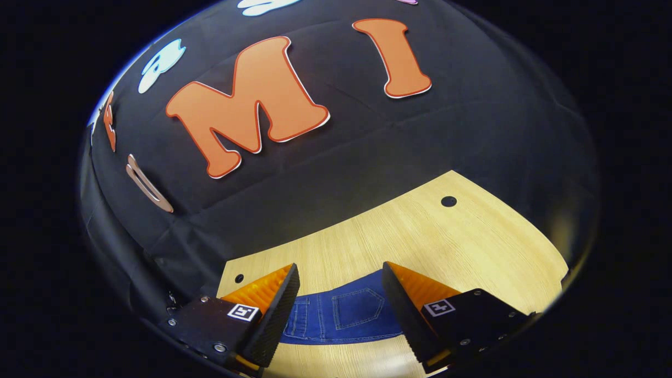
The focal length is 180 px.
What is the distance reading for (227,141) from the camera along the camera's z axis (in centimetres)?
32.1

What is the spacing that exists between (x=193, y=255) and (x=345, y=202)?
0.674 meters

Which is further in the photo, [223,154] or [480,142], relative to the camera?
[480,142]

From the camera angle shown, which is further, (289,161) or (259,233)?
(259,233)

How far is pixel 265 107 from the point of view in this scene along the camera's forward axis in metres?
0.300

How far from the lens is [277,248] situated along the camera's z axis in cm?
61.2

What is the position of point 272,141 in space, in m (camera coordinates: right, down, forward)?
(-0.135, -0.116, 0.346)

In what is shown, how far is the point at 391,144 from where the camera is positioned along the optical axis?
0.415 m

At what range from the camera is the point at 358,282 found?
1.236 feet

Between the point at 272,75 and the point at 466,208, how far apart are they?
0.640 m

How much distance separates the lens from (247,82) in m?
0.260

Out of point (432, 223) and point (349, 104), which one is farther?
point (432, 223)

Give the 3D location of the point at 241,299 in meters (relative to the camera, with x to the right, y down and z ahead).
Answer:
(-0.059, 0.079, 0.079)

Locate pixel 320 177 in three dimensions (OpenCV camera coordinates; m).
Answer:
(-0.038, -0.032, 0.432)

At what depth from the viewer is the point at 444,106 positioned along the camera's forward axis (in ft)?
1.224

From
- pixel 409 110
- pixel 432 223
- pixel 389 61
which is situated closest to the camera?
pixel 389 61

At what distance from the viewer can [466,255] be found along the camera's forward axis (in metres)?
0.314

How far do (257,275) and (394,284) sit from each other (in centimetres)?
58.6

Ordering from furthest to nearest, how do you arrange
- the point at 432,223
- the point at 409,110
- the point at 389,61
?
the point at 432,223 > the point at 409,110 > the point at 389,61

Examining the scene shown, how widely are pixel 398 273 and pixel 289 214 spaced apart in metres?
0.418

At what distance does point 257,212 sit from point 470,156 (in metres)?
0.763

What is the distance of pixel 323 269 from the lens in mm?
457

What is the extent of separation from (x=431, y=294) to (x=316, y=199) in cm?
41.4
